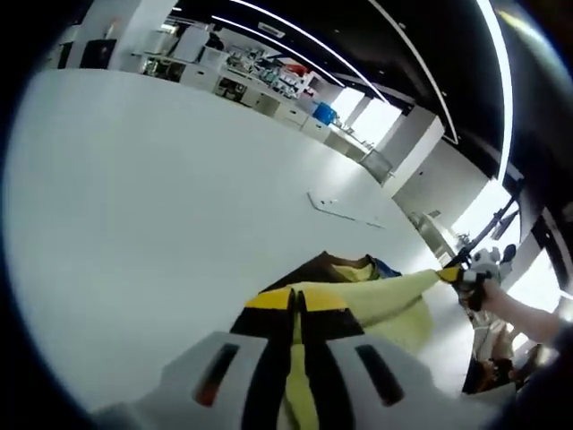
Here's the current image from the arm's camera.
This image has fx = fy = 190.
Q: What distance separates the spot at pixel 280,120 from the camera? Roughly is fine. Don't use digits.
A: Two hundred seven centimetres
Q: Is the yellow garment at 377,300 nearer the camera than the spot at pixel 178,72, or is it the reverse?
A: The yellow garment at 377,300
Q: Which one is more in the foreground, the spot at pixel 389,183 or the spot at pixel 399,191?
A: The spot at pixel 389,183
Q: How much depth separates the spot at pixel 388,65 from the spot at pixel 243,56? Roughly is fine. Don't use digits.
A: Ninety-eight centimetres
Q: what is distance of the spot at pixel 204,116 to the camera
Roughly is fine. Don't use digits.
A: Forty centimetres
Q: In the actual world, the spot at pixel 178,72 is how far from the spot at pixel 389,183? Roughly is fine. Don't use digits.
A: Five hundred thirty centimetres
